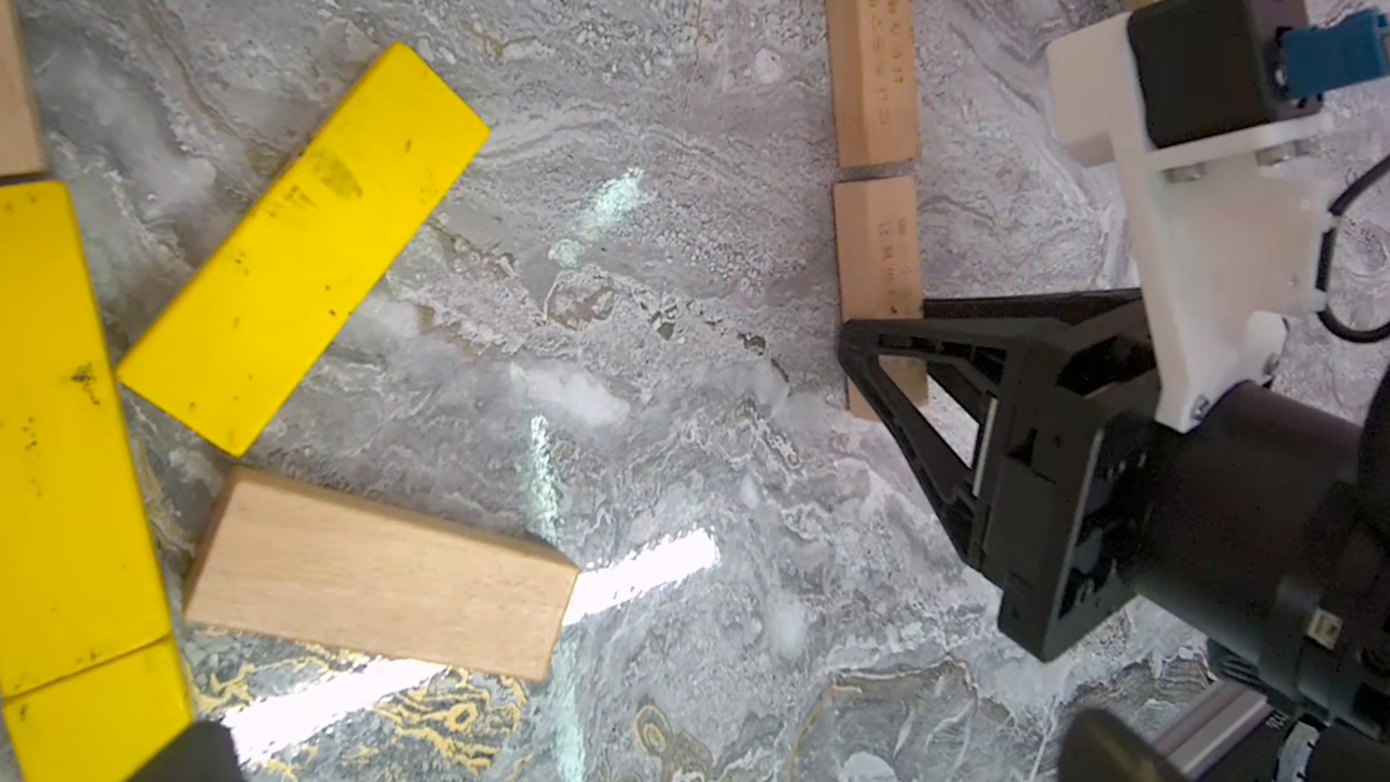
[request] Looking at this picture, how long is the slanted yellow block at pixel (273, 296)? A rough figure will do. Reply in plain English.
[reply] Maybe 89 millimeters.
